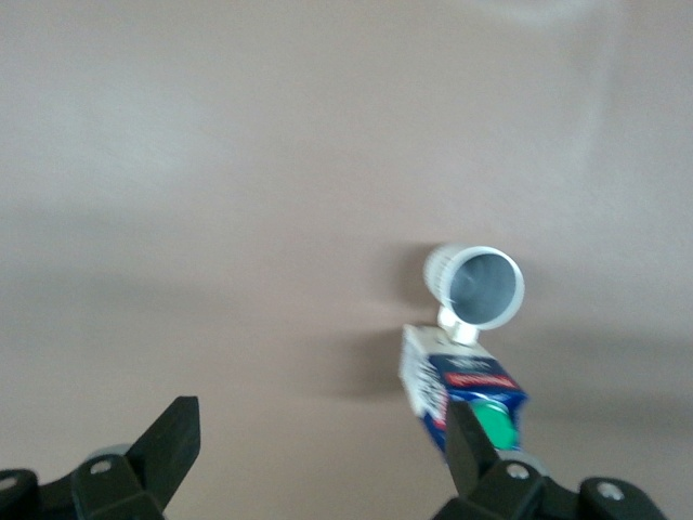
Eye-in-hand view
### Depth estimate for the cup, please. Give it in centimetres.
49.7

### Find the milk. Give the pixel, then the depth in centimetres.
462,389, 34.9 cm

